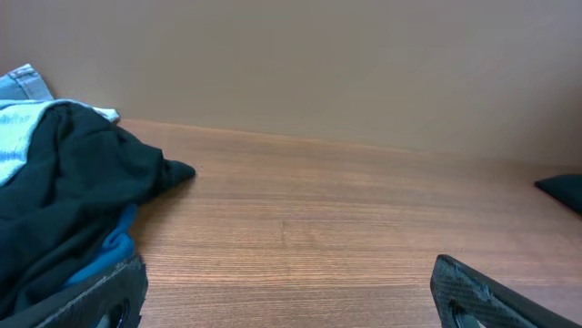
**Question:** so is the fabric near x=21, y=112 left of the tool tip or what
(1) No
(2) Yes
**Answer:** (2)

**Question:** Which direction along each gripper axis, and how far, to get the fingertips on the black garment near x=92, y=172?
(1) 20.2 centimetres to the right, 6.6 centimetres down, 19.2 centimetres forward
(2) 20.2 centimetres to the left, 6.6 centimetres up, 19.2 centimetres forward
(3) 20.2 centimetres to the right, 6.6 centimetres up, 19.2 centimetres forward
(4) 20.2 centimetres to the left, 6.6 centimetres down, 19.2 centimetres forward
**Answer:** (4)

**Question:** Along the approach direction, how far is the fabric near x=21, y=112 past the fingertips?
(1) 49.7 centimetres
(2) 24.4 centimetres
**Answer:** (2)

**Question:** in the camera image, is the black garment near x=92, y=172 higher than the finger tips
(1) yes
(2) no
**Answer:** (1)

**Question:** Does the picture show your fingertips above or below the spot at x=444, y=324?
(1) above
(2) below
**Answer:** (1)

